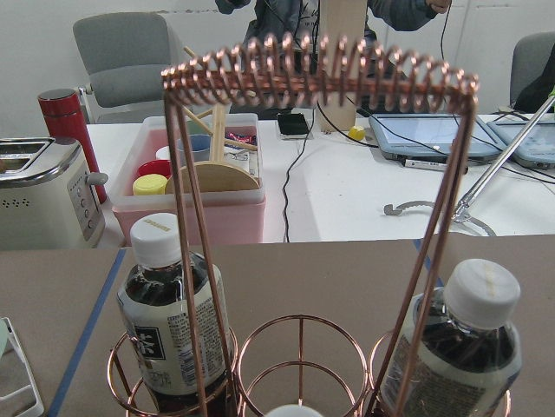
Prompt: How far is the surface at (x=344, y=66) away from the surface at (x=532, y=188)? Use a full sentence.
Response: Between the surface at (x=344, y=66) and the surface at (x=532, y=188), the distance is 923 mm.

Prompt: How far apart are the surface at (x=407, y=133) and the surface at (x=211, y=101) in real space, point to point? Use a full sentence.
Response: A string stretched from the surface at (x=407, y=133) to the surface at (x=211, y=101) would measure 990 mm.

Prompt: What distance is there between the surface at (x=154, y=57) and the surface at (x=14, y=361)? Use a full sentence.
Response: The distance separating the surface at (x=154, y=57) and the surface at (x=14, y=361) is roughly 1996 mm.

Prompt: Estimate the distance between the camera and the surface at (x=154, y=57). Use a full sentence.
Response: The surface at (x=154, y=57) has a depth from the camera of 2111 mm.

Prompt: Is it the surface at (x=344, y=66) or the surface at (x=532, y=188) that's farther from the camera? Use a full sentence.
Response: Between the surface at (x=532, y=188) and the surface at (x=344, y=66), the one that lies farther from the camera is the surface at (x=532, y=188).

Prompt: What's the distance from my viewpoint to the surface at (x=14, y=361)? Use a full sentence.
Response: Relative to the camera, the surface at (x=14, y=361) sits at a depth of 397 mm.

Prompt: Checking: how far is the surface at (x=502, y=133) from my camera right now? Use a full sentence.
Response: The surface at (x=502, y=133) sits 1018 mm from the camera.

